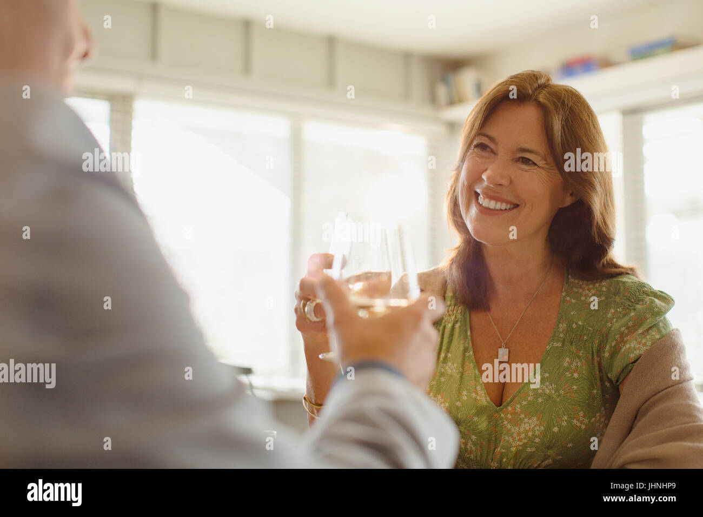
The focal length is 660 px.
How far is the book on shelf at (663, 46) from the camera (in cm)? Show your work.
Opposite edges: (628, 56), (696, 40)
Physical span ≈ 36.6 cm
Apparent span = √((696 − 628)² + (56 − 40)²) = 70 px
Depth = focal length × physical span ÷ apparent span = 660 × 36.6 ÷ 70 = 345.1 cm
